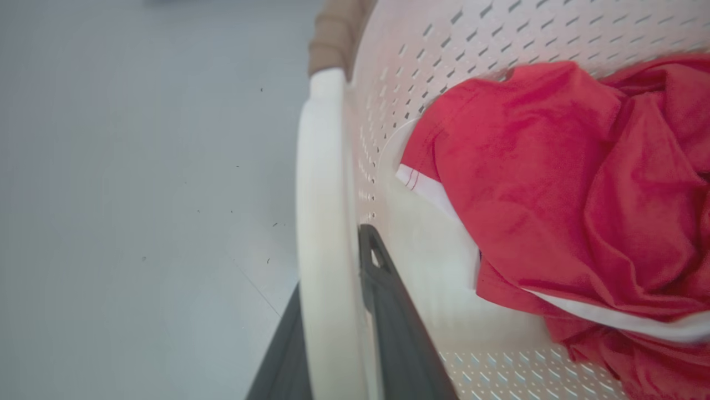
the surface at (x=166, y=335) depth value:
23.8 cm
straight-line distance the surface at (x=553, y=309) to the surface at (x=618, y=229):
6.1 cm
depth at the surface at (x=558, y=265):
15.7 cm
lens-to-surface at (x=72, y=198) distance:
24.2 cm
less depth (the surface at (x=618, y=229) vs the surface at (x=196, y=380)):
The surface at (x=618, y=229)
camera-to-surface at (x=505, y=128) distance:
16.9 cm
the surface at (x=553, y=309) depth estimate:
16.6 cm
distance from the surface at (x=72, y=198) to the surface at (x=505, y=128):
36.9 cm
